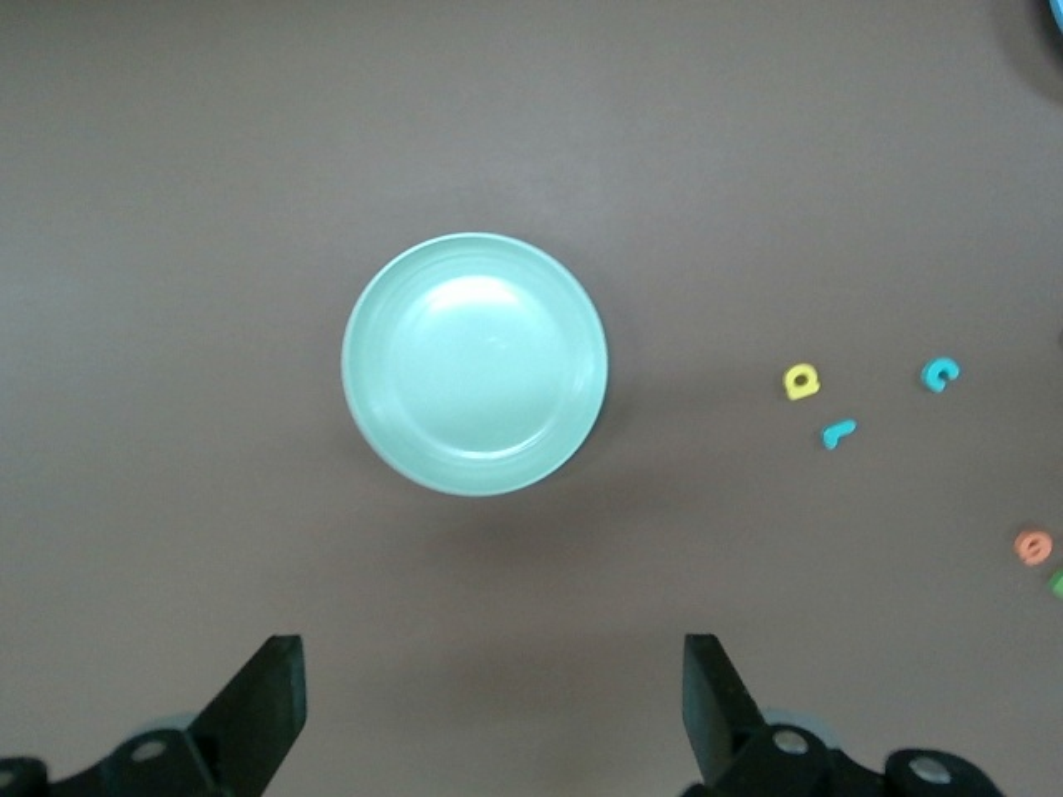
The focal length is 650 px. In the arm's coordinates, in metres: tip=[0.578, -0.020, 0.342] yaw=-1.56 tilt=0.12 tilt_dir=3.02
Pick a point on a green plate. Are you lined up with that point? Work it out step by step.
Green plate: at (475, 364)
Going straight down, the gripper lands at: (530, 393)
Error right in the image: about -0.043 m
Error up in the image: about 0.023 m
Image right, in the arm's axes = (cos(yaw), sin(yaw)) = (cos(-1.56), sin(-1.56)) = (0.011, -1.000)
Image up, in the arm's axes = (-sin(yaw), cos(yaw)) = (1.000, 0.011)
Move = error right * image right + error up * image up = -0.043 * (0.011, -1.000) + 0.023 * (1.000, 0.011) = (0.023, 0.043) m
Goal = tip + move = (0.578, -0.020) + (0.023, 0.043) = (0.601, 0.023) m
Distance to move = sqrt(0.023^2 + 0.043^2) = 0.049 m
Lined up (within 0.02 m)? 0.049 >= 0.02, so no
